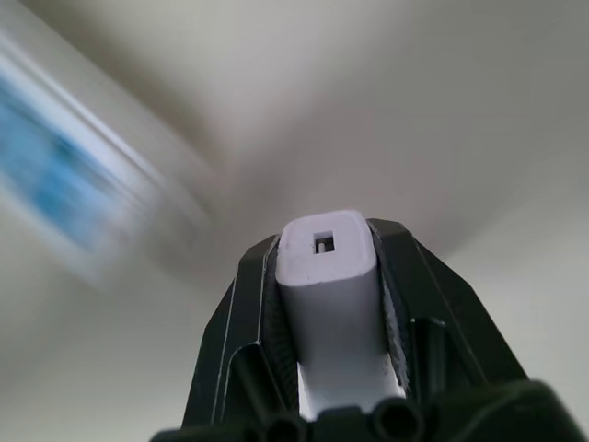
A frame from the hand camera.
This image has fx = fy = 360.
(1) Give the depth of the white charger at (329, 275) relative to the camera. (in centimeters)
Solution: I'd say 7.3 cm.
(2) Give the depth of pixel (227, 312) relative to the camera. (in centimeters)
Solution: I'd say 6.6 cm.
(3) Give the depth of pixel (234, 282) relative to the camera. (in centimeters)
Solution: I'd say 7.3 cm.
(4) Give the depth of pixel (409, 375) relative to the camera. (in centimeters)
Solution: I'd say 6.4 cm.
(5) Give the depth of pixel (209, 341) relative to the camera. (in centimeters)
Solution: I'd say 6.4 cm.
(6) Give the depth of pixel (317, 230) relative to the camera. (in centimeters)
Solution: I'd say 8.5 cm.
